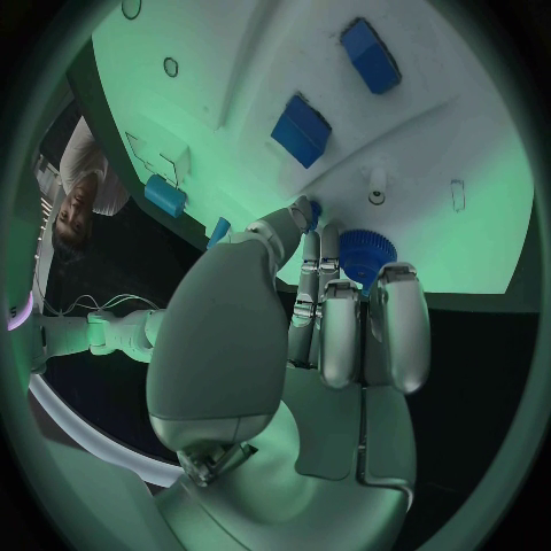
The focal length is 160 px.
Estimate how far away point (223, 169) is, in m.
0.124
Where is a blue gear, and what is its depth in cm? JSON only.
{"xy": [367, 251], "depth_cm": 11.2}
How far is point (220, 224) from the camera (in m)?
0.177
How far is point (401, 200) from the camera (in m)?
0.073
